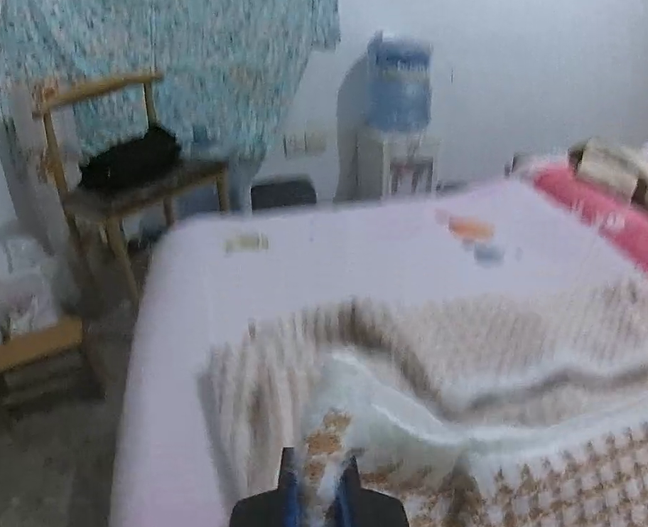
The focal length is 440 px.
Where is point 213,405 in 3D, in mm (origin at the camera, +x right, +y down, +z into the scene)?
(-81, 101, 298)

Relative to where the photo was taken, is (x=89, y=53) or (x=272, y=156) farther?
(x=272, y=156)

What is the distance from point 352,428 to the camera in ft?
0.36

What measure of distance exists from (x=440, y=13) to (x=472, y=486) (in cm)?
190.3

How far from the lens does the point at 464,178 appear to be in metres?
1.94

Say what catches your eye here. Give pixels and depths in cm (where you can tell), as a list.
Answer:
- water dispenser [397, 113]
- small stool [32, 361]: 80.5 cm
- large tan-and-white houndstooth garment [628, 504]
- pink bed [344, 247]: 51.9 cm
- wooden chair [149, 191]: 99.9 cm

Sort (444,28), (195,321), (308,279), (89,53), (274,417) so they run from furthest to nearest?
(444,28), (89,53), (308,279), (195,321), (274,417)

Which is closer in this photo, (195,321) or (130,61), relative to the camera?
(195,321)

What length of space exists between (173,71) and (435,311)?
59.68 inches

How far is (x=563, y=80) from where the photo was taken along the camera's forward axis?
183.0 centimetres

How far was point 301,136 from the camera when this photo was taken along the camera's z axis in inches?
68.52

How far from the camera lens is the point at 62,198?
1070mm

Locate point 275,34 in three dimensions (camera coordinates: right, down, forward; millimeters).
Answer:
(-173, -893, 1516)

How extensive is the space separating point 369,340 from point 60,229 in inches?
57.87

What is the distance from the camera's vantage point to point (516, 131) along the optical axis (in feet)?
6.24

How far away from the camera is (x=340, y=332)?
1.089 ft

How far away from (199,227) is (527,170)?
57.4 cm

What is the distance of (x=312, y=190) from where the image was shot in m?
1.54
